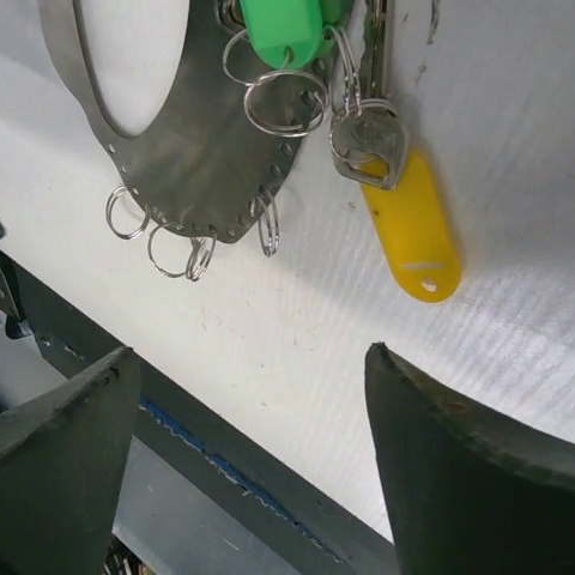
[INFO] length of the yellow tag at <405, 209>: 36 mm
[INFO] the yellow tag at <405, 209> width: 19 mm
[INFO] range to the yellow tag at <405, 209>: 141 mm
